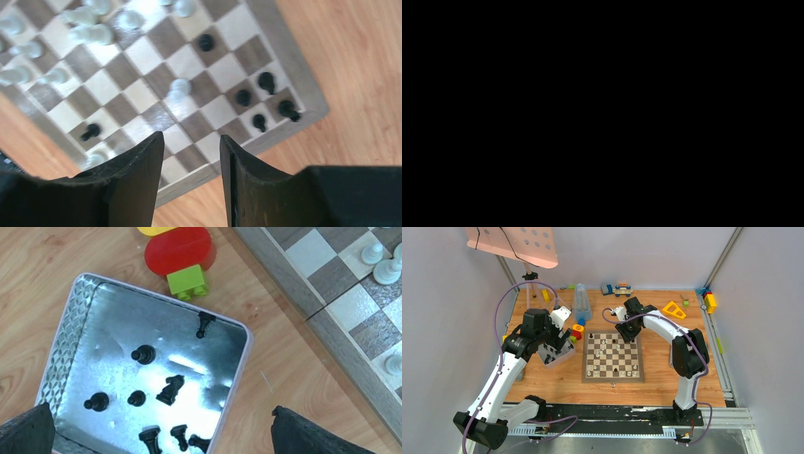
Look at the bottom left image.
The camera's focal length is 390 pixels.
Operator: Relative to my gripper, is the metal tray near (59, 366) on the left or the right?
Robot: left
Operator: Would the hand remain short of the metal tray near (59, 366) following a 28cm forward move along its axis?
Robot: no
